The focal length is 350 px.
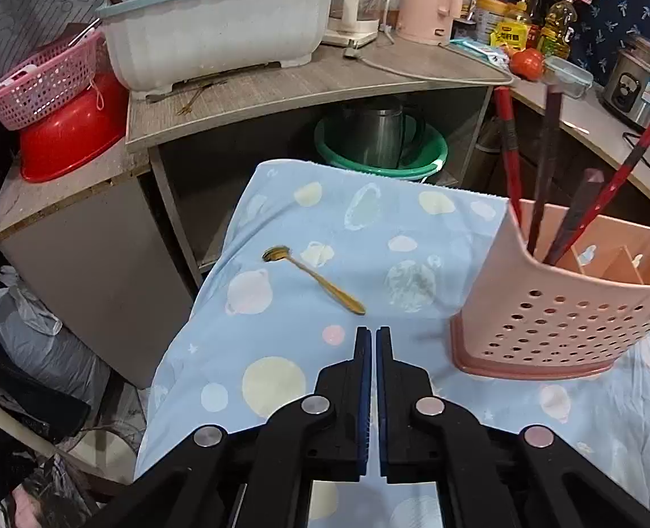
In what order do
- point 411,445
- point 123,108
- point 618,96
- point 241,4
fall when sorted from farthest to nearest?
point 618,96 → point 123,108 → point 241,4 → point 411,445

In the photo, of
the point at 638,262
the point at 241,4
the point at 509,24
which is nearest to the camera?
the point at 638,262

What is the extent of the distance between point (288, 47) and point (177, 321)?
0.65 meters

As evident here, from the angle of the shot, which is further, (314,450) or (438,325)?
(438,325)

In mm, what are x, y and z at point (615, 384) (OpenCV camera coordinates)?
(289, 131, 248)

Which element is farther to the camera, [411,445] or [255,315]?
[255,315]

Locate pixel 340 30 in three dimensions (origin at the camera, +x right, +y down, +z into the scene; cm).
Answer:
(1.8, -51.5, 64.9)

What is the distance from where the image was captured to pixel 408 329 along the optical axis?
30.7 centimetres

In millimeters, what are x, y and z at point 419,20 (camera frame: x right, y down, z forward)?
(219, -616, 701)

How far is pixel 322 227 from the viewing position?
1.236ft

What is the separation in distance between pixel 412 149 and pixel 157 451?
85.4cm

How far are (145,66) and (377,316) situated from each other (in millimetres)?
495

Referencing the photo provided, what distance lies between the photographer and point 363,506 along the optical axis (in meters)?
0.21

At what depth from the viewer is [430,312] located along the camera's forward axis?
1.044 ft

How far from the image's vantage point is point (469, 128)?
81.3 cm

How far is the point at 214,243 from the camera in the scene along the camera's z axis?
75.8 cm

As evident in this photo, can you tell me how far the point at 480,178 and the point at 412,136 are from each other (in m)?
0.32

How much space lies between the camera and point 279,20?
18.24 inches

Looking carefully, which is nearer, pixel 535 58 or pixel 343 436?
pixel 343 436

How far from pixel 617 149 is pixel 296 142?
825 mm

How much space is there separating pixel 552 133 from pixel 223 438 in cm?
17.2

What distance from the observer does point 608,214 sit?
61.5 cm

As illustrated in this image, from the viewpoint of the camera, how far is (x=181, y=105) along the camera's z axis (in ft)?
1.53
